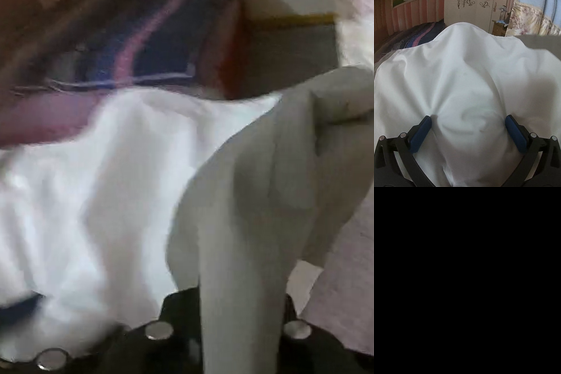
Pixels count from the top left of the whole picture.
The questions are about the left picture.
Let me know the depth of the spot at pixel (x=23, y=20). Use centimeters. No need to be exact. 281 cm
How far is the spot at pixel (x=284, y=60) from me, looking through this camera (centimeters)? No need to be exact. 188 cm
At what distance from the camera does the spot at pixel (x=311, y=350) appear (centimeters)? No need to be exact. 7 cm
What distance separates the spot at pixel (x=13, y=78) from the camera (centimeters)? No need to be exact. 156 cm
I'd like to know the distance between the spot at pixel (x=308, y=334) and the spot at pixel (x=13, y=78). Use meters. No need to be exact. 1.84 m
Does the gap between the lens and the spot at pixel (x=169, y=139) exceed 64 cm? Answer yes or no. No
